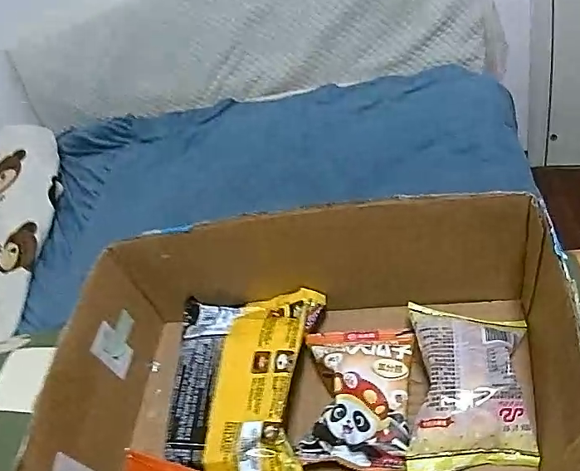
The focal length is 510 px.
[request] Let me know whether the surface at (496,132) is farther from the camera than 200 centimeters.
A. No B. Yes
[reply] A. No
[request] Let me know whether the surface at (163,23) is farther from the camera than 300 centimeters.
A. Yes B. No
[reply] B. No
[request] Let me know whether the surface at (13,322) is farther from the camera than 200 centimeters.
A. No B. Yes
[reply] A. No
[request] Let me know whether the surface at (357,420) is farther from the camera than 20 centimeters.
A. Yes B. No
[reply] A. Yes
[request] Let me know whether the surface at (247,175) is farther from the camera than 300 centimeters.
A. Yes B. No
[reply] B. No
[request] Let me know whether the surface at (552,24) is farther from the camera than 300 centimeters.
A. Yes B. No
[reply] B. No
